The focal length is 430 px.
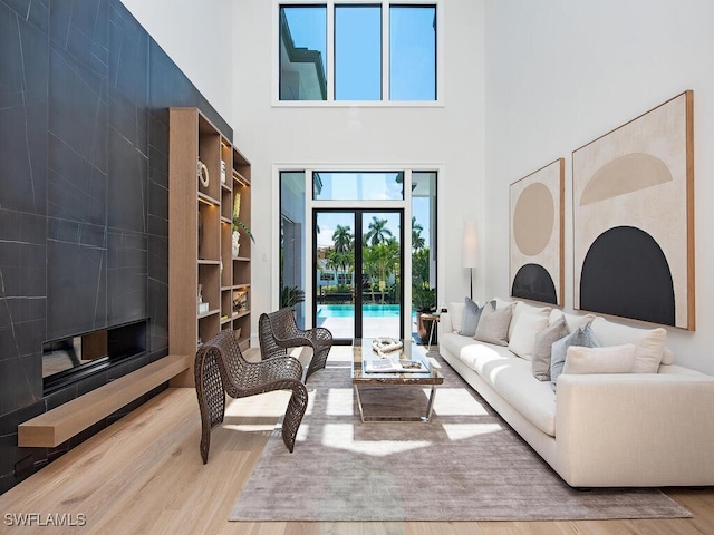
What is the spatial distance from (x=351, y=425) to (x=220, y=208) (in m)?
2.83

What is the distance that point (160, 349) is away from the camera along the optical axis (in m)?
3.96

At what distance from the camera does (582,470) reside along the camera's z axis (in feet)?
7.13

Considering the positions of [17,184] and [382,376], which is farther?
[382,376]

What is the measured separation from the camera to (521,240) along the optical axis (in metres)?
5.07

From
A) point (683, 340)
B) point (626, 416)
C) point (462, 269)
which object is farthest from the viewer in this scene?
point (462, 269)

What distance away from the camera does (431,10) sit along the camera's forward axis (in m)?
6.63

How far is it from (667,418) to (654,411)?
7cm

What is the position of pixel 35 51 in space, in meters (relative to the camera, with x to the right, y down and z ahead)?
(-1.78, -1.19, 2.38)

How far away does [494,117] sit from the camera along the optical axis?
19.6 ft

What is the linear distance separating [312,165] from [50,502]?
5.17m

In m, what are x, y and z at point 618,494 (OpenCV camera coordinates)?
(1.34, 1.16, 2.20)

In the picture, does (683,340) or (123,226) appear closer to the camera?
(683,340)

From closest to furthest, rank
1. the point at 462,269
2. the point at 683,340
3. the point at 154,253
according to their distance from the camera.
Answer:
the point at 683,340 < the point at 154,253 < the point at 462,269

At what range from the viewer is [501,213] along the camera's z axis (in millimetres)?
5820

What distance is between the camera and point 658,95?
2855 millimetres

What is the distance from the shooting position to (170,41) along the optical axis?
4.23 m

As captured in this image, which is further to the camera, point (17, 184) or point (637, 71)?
point (637, 71)

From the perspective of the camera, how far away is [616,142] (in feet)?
10.7

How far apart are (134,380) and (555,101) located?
4518 millimetres

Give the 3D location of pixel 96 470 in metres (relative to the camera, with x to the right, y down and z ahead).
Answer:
(-1.49, 1.16, 2.46)

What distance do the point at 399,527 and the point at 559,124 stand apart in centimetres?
386

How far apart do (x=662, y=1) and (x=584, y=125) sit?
108 cm
